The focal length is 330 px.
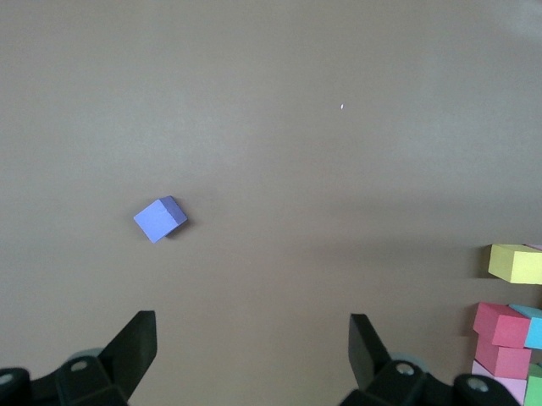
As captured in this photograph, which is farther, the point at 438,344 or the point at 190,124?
the point at 438,344

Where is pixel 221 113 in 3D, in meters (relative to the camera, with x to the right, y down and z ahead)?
(-0.099, -0.176, 0.619)

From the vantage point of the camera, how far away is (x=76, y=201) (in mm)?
644

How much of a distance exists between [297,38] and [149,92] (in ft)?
0.97

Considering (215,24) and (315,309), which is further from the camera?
(315,309)

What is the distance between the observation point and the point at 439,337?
2.191 ft

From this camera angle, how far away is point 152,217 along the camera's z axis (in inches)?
23.04

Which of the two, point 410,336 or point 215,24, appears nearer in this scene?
point 215,24

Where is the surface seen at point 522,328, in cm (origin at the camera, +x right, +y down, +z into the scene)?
(46.2, 22.6, 60.3)

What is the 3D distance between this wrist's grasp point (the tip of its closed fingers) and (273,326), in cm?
53.6

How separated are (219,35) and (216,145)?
20.1 cm

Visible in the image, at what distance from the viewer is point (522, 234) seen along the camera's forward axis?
641 millimetres

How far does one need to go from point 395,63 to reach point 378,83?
0.156 feet

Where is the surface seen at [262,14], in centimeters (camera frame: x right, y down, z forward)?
(-2.1, -35.2, 59.7)

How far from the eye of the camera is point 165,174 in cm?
63.4

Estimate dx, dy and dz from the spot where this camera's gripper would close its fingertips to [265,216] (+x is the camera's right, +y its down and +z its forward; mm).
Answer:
(-6, -44, 477)

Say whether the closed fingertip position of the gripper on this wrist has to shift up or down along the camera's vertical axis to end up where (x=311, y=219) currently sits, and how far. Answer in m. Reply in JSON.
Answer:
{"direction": "up", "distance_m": 0.037}

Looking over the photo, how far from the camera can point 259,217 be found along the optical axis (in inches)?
25.27

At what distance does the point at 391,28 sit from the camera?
0.60 metres

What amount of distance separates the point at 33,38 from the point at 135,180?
1.050 ft

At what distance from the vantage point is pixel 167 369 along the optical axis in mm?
684

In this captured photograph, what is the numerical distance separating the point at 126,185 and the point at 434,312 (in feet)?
2.18

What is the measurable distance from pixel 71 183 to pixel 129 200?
4.71 inches

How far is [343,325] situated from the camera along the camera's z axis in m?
0.67

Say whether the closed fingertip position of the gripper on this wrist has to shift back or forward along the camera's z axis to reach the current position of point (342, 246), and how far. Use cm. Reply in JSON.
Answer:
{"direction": "forward", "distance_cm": 48.2}
